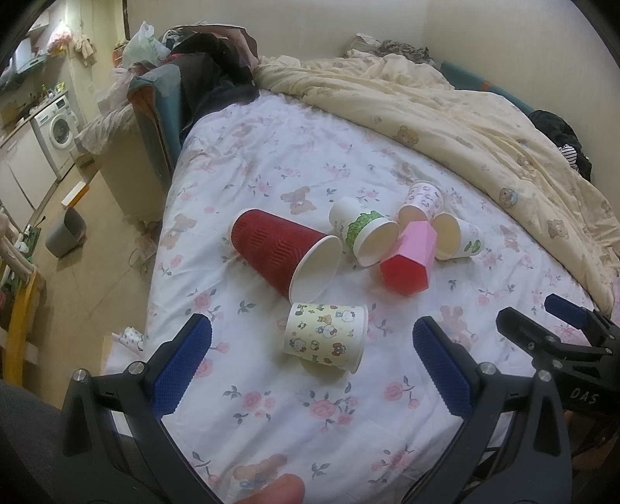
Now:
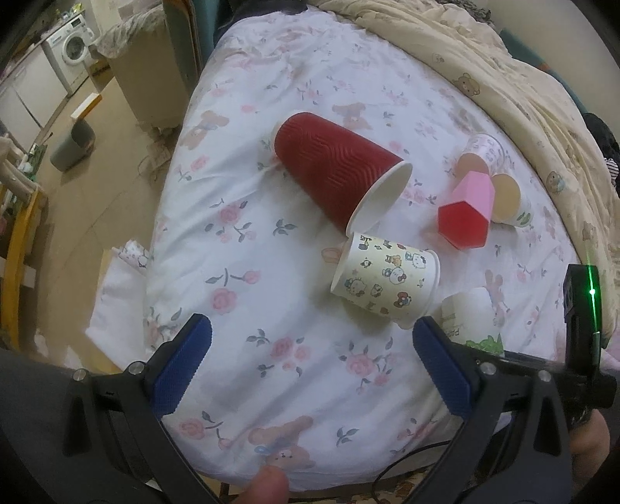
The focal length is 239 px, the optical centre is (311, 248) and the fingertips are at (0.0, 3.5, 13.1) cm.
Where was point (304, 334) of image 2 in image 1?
[269, 388]
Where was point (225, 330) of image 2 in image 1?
[205, 388]
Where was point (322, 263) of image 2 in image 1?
[278, 331]
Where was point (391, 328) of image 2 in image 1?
[347, 376]
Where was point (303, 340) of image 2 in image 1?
[270, 393]
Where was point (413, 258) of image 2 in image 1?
[343, 314]
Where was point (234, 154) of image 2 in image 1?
[202, 251]
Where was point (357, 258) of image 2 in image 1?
[295, 322]
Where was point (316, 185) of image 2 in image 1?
[263, 270]
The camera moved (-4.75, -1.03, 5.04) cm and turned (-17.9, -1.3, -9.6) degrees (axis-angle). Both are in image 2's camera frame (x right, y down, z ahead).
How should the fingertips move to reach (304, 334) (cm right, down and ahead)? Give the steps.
Match in image 1: (269, 388)
Lens distortion: too large to triangulate
Depth ≈ 18.8 cm
Right of the camera ≈ -0.5 cm
Down from the camera ≈ 7.1 cm
Offset = (right, down, depth) − fingertips = (-0.5, 7.1, 18.8) − (0.0, 3.5, 13.1) = (-0.5, 3.6, 5.7) cm
Between the fingers? no
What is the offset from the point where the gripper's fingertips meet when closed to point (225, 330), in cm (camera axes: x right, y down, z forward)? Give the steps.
Match in image 1: (205, 388)
Lens distortion: too large to triangulate
Depth ≈ 16.9 cm
Right of the camera ≈ -6.7 cm
Down from the camera ≈ 6.3 cm
Offset = (right, down, depth) − fingertips = (-6.7, 6.3, 16.9) − (0.0, 3.5, 13.1) = (-6.7, 2.8, 3.8) cm
Between the fingers? no
